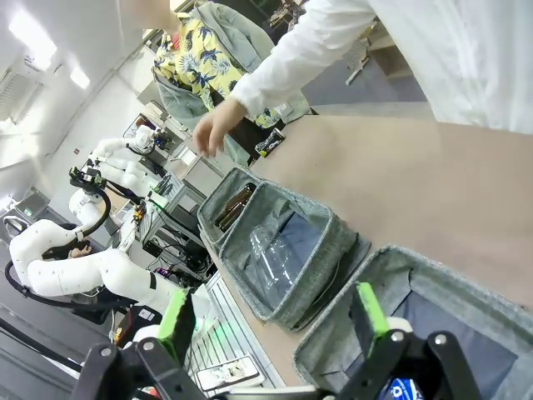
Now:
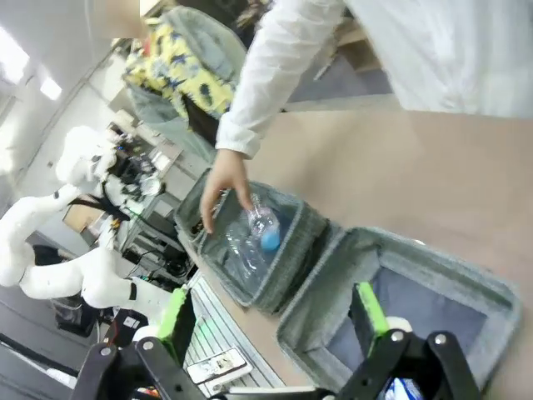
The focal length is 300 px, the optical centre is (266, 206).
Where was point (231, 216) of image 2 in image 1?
[255, 220]
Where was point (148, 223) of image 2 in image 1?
[171, 217]
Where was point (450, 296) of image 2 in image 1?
[480, 330]
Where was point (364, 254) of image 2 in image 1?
[394, 276]
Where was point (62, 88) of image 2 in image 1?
[91, 78]
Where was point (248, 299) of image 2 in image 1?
[268, 312]
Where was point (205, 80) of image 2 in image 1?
[235, 77]
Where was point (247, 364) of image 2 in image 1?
[260, 374]
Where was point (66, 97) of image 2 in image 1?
[95, 87]
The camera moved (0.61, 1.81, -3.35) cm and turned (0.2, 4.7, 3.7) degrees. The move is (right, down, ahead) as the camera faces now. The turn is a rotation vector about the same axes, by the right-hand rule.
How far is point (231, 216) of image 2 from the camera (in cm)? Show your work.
Match in image 1: (255, 220)
Lens distortion: small
Corrected for the turn = (255, 220) rotated by (-0.2, -4.7, -3.7) degrees = (231, 223)
Shift in y = 223 - 216 = 7 px, too small to triangulate
Depth ≈ 76.3 cm
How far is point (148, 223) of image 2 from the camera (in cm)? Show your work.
Match in image 1: (171, 217)
Lens distortion: too large to triangulate
Depth ≈ 226.0 cm
